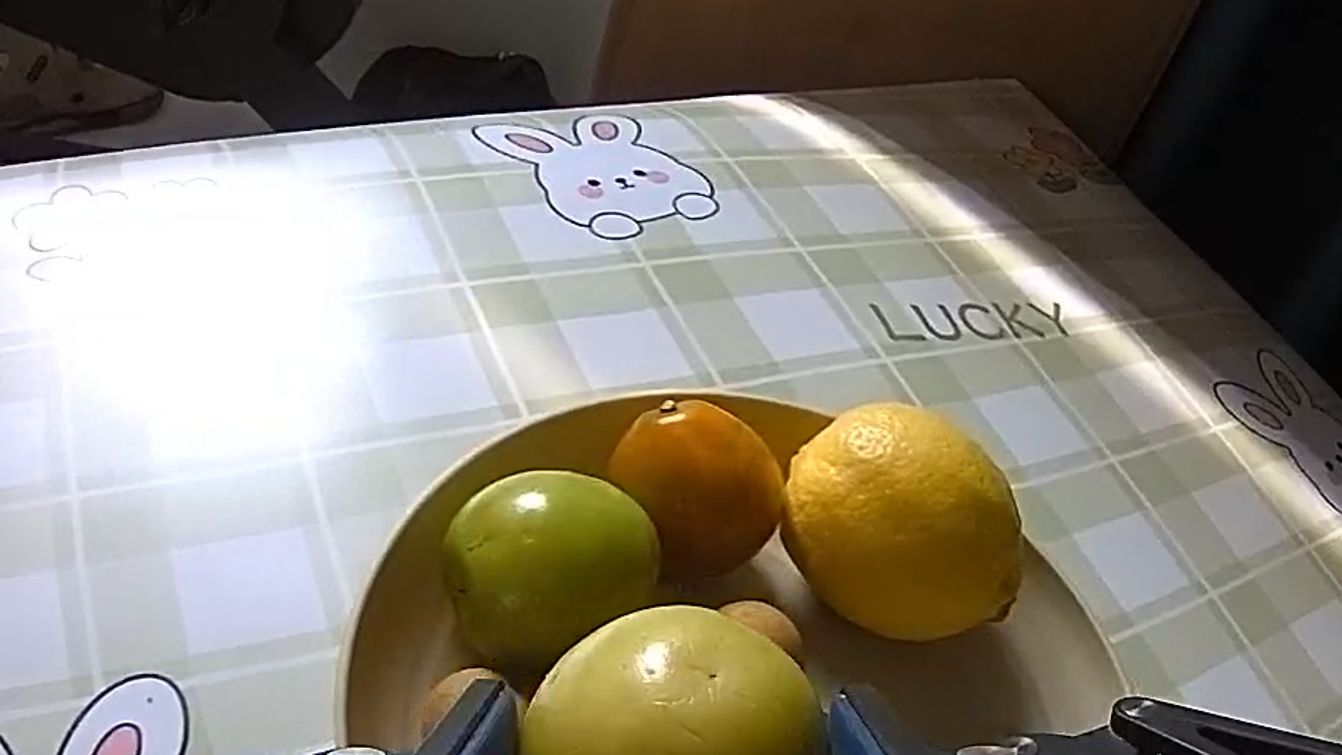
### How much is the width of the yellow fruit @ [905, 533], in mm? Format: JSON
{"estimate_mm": 58}

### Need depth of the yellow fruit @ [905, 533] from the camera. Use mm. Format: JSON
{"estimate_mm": 251}

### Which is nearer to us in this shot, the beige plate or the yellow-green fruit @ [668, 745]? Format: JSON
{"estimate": "yellow-green fruit"}

